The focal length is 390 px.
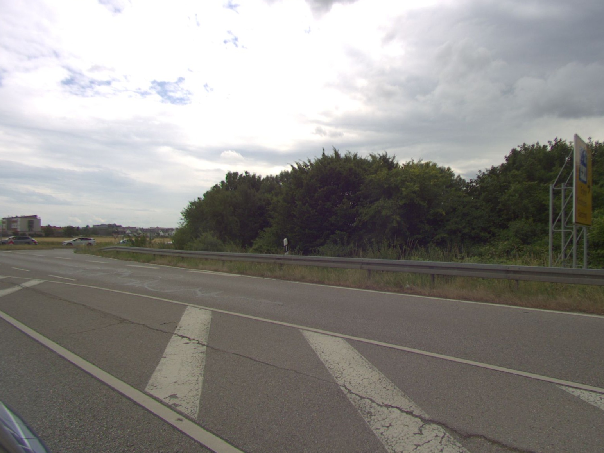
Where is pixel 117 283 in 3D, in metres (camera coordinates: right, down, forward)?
(-5.82, 1.74, 12.67)

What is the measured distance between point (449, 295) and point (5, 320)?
8.69 metres

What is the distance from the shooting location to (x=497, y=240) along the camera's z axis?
17.5 meters

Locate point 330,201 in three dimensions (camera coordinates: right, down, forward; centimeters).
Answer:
(189, -156, 2501)

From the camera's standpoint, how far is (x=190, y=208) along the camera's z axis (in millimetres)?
32147

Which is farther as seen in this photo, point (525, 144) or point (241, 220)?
point (241, 220)

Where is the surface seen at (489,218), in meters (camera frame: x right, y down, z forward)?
(9.02, -0.38, 18.29)

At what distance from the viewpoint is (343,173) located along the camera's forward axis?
2248cm

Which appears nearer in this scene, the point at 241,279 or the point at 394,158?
the point at 241,279

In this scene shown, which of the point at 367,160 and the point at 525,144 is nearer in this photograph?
the point at 525,144

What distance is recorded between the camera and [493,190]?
19.1 m

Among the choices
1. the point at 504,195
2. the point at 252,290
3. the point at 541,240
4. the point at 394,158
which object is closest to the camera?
the point at 252,290

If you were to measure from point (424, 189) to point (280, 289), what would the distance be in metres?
14.1

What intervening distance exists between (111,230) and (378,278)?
48810 millimetres

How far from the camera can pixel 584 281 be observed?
24.1ft

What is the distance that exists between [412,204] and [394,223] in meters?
1.76

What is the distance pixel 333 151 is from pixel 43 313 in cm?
2015

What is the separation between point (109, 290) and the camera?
35.5 feet

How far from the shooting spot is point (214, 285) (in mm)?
11556

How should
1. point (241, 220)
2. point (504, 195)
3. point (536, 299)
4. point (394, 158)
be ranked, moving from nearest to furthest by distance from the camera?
1. point (536, 299)
2. point (504, 195)
3. point (394, 158)
4. point (241, 220)

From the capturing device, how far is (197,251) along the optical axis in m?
22.2

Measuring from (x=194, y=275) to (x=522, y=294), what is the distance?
35.3ft

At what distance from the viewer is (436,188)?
20769mm
